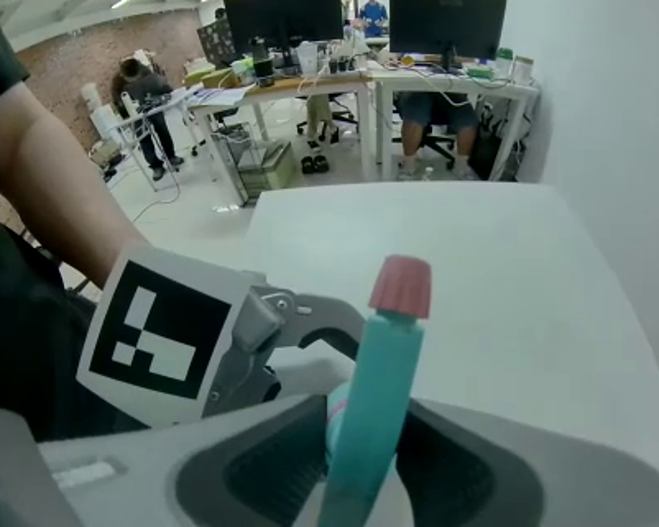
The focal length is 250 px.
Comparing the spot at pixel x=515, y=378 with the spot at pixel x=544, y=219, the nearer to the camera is the spot at pixel x=515, y=378.
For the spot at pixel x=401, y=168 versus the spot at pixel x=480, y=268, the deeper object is the spot at pixel x=401, y=168.
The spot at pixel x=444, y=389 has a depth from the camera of 21.8 cm.
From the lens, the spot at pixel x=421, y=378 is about 22.9 cm away.
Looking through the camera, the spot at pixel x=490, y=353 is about 22.9 cm away.
